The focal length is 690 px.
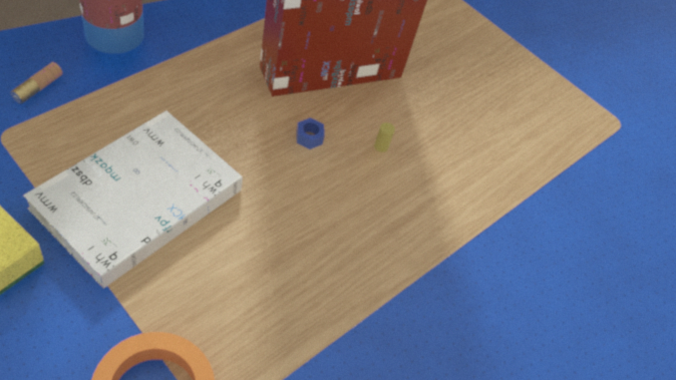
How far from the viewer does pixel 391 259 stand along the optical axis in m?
0.756

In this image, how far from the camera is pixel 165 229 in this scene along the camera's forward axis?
0.700 m

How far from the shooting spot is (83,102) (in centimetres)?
81.6

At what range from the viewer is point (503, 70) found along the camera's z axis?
98.1cm

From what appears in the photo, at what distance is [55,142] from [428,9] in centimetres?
56.9

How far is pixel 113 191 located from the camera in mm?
717

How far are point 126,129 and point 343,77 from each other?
0.926 ft

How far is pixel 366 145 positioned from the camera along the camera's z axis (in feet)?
2.795

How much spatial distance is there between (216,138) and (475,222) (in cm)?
32.0

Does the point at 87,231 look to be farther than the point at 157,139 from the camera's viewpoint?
No

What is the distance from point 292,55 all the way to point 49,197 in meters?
0.325

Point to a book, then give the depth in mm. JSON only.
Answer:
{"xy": [133, 196], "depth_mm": 718}

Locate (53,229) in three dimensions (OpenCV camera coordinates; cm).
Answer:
(-29.4, 4.1, 69.5)

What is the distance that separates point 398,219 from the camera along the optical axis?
79.0 cm

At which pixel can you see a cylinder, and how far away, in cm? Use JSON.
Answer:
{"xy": [384, 137], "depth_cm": 82.8}

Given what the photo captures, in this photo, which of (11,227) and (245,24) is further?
(245,24)

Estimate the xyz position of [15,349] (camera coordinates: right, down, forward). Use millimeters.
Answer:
(-301, 149, 622)

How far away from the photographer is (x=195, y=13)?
37.33 inches
